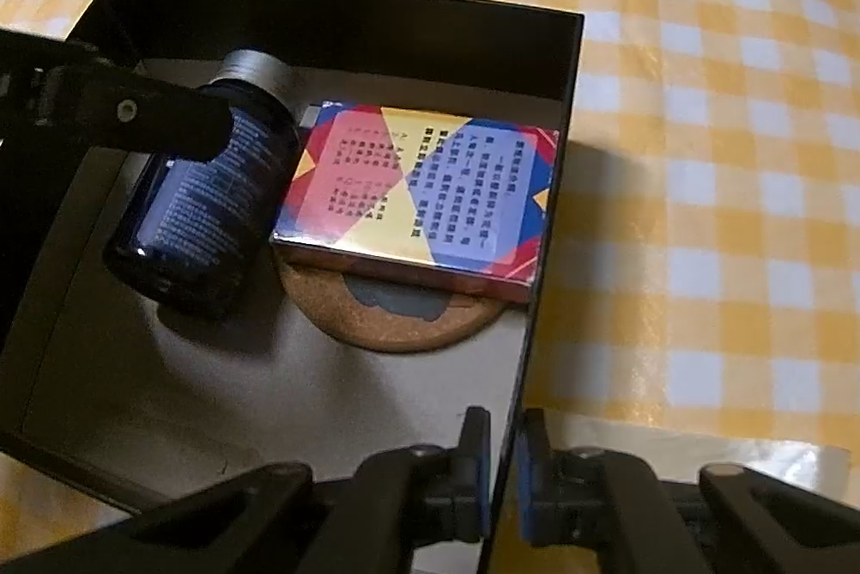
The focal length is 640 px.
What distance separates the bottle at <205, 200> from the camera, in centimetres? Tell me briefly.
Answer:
The bottle at <205, 200> sits 19.0 centimetres from the camera.
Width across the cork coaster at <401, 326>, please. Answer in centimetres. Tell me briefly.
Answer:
The real width of the cork coaster at <401, 326> is roughly 2.4 centimetres.
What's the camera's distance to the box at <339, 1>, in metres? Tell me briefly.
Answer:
The box at <339, 1> is at a depth of 0.211 metres.
